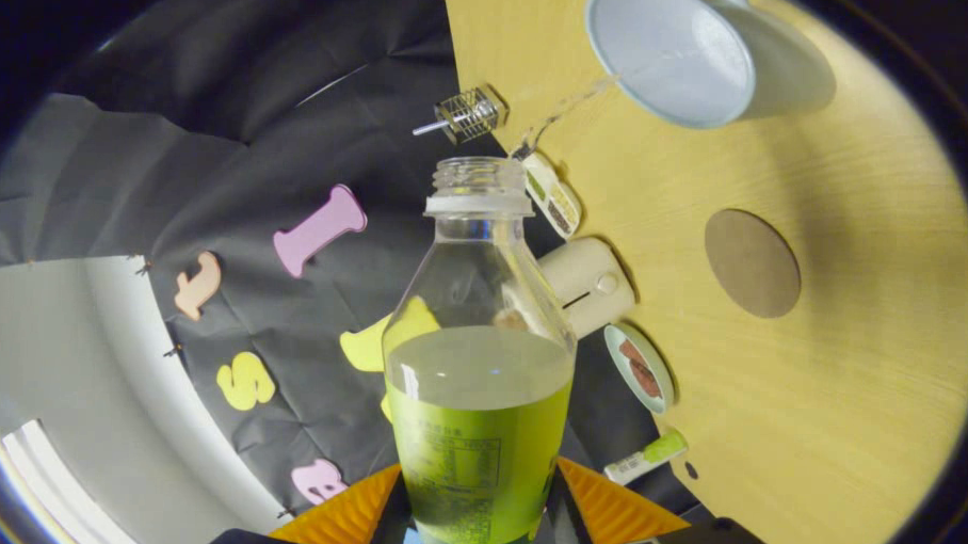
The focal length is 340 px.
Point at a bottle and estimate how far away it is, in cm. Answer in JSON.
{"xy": [477, 342], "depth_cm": 9.2}
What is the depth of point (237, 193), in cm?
79.4
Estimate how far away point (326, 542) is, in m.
0.074
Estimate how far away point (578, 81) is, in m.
0.278
